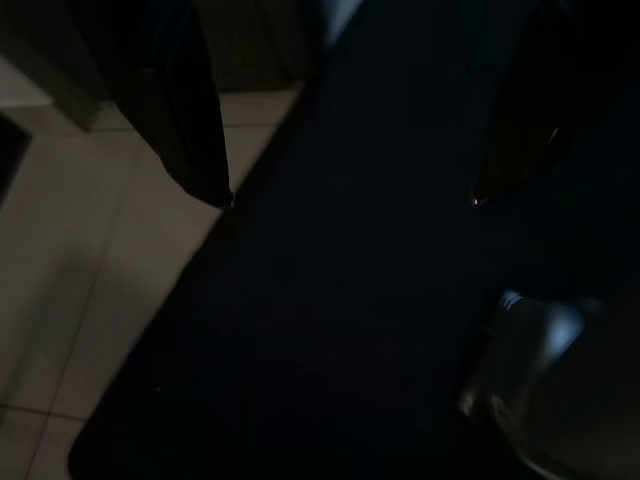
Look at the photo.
the spot at pixel 213,202 depth value ... 11 centimeters
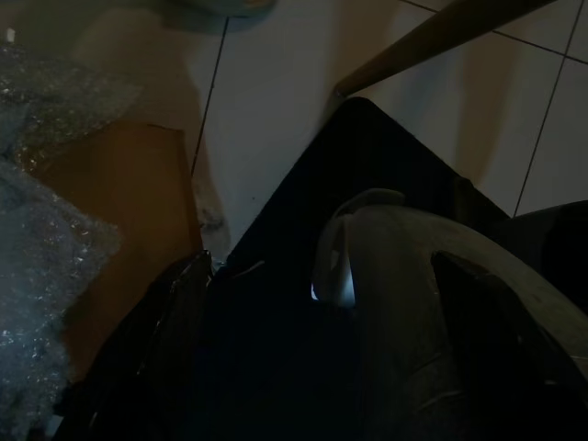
the spot at pixel 365,79 depth value ... 51 centimeters
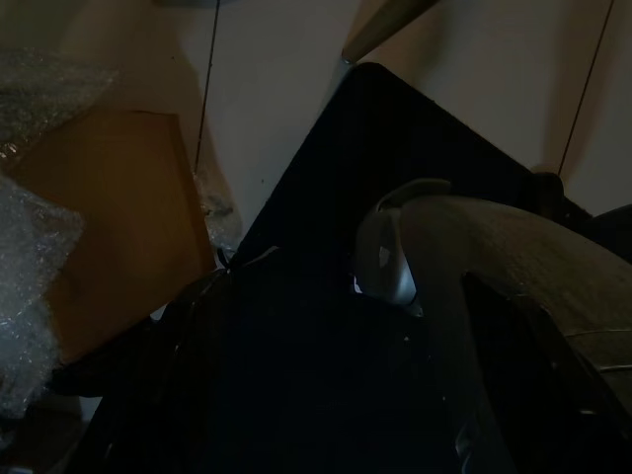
the spot at pixel 163,150 depth value ... 51 centimeters
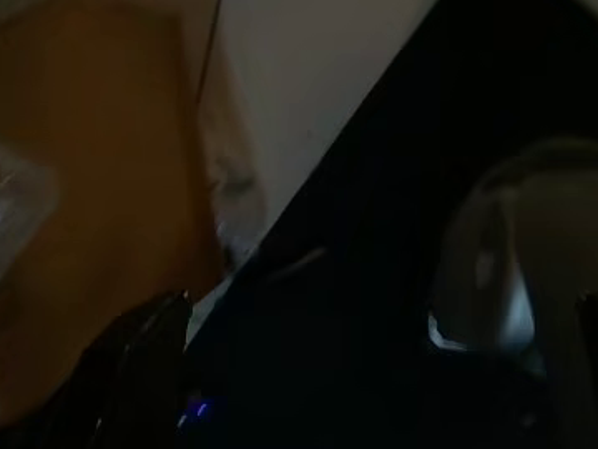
the spot at pixel 213,233 depth value ... 58 centimeters
